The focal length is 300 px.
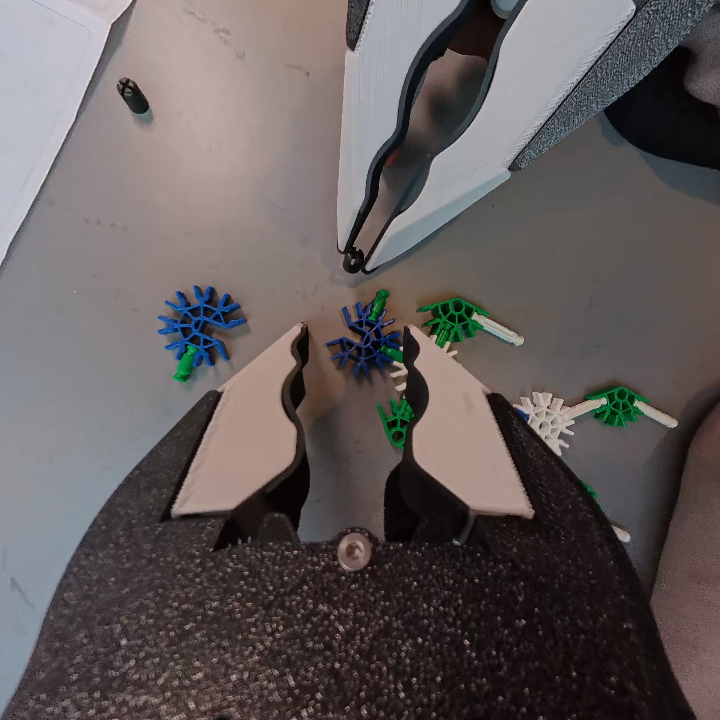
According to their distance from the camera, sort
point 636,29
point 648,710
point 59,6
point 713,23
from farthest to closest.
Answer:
point 713,23 > point 59,6 > point 636,29 > point 648,710

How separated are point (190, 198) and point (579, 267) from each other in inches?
8.51

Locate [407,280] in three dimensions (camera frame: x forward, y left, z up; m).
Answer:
(0.163, -0.026, 0.043)

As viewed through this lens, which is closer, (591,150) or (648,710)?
(648,710)

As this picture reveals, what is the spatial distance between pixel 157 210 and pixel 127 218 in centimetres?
1.4

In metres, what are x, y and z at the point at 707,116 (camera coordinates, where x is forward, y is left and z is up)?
(0.173, -0.198, 0.139)

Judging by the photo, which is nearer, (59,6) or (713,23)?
(59,6)

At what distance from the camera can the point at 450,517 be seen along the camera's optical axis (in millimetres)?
66

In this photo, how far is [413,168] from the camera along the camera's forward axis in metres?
0.16

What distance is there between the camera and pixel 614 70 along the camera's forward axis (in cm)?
8.3

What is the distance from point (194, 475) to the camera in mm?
69

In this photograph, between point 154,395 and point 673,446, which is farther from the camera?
point 673,446

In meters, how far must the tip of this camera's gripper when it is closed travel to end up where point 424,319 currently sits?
0.04

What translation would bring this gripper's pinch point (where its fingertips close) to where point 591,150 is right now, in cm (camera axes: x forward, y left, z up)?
(2.7, -13.8, 11.0)

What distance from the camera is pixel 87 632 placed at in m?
0.05

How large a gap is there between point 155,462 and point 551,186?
0.23m

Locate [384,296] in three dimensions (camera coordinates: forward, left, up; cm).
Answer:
(15.4, -1.2, 3.2)

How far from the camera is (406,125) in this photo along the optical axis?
10.9cm

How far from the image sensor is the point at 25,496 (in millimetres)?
134

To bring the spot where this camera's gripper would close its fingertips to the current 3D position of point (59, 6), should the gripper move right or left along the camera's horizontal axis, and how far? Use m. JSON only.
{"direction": "left", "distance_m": 0.131}

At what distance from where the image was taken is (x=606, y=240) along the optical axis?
0.18 metres

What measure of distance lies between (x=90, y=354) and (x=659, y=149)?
1.092 ft

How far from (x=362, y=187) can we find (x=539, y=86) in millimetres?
59

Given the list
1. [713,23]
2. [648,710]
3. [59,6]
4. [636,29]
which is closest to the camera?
[648,710]

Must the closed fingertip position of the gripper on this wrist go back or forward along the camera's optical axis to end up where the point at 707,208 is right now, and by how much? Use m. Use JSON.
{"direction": "forward", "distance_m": 0.041}

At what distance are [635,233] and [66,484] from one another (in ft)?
1.10

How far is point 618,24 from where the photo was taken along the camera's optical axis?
78 millimetres
